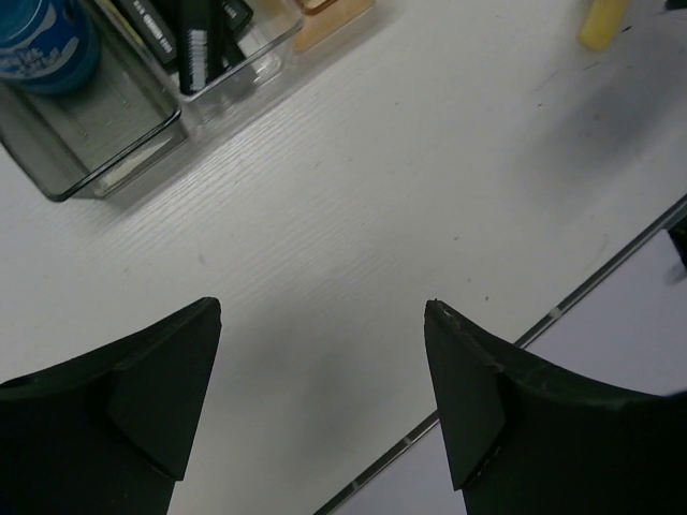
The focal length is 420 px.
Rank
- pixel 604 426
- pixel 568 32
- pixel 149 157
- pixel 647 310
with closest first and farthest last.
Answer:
pixel 604 426 → pixel 149 157 → pixel 568 32 → pixel 647 310

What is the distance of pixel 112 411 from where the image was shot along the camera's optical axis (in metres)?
0.080

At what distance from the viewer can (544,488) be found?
6.7 centimetres

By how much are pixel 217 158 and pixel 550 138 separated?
257 mm

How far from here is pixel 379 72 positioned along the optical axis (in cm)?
30.0

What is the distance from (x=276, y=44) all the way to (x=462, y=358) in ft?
0.679

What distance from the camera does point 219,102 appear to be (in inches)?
10.91

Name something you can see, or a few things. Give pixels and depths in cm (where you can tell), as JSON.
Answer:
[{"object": "dark grey bin", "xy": [97, 150], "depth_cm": 26.5}, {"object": "clear bin", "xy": [263, 54]}, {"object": "blue roll", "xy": [43, 48], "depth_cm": 20.8}]

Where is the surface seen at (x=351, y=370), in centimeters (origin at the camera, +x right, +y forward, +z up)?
(1.2, 31.6, -8.2)

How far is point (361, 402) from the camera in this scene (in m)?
0.320

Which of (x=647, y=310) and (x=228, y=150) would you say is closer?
(x=228, y=150)

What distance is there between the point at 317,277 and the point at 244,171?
9.0cm

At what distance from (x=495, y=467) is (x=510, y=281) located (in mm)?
278

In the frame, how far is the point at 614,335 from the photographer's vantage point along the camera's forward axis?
1.180ft

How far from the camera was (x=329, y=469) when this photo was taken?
0.319 m

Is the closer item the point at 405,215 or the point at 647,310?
the point at 405,215

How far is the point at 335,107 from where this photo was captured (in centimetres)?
29.6

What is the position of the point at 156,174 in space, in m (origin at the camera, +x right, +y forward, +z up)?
(-0.118, 0.275, 0.057)
